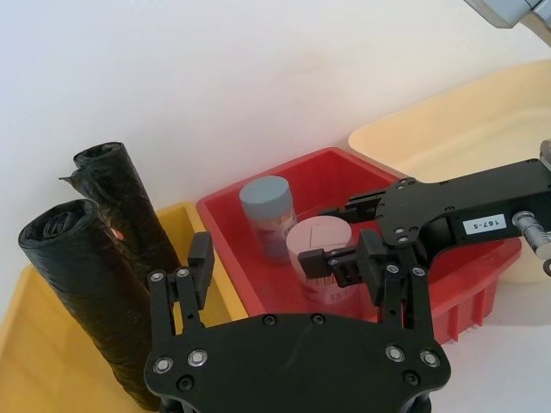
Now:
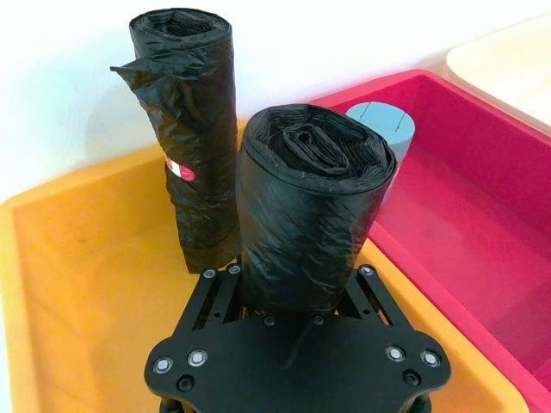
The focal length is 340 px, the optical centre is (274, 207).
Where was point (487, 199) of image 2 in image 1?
hidden
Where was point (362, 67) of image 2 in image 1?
[281, 153]
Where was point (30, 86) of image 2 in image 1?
[38, 194]
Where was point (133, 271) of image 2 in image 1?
hidden
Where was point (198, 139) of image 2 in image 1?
[114, 211]
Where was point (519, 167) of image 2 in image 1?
hidden
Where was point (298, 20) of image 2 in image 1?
[209, 132]
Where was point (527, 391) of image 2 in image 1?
hidden
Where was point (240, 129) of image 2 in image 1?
[177, 207]
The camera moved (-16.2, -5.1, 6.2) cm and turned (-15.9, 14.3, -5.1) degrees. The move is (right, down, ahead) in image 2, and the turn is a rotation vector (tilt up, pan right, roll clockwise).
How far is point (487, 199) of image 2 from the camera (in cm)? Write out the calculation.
Match in image 1: hidden, so can't triangulate
Depth ≈ 30.7 cm
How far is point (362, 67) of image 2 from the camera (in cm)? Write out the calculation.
Match in image 1: (281, 153)
Lens distortion: small
With the camera's turn undone = (281, 153) rotated by (15.9, -14.3, 5.1) degrees = (201, 43)
Parallax in x = 201 - 362 = -161 px
Pixels from centre = 201 - 274 = -73 px
Depth = (focal length × move right - pixels from centre × move ahead) / parallax = (340 × (-16.2) - (-73) × 6.2) / (-161) = (-5508 - (-452.6)) / (-161) = -5055.4 / (-161) = 31.4 cm
